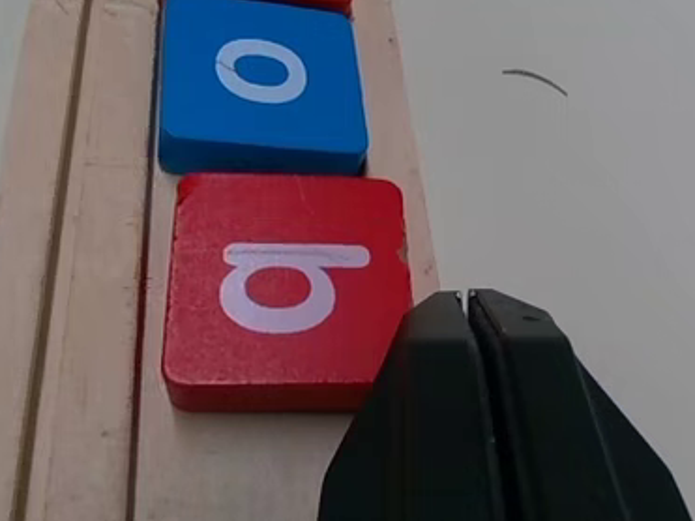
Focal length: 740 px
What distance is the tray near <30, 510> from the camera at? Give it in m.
It's 0.085 m away.
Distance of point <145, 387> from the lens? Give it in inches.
It's roughly 3.6 in from the lens.
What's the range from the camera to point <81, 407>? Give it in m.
Roughly 0.085 m from the viewpoint.
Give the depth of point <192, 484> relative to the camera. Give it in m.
Its depth is about 0.091 m.
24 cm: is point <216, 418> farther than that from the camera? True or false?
False.
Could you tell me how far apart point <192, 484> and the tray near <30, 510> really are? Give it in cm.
It's about 1.8 cm.
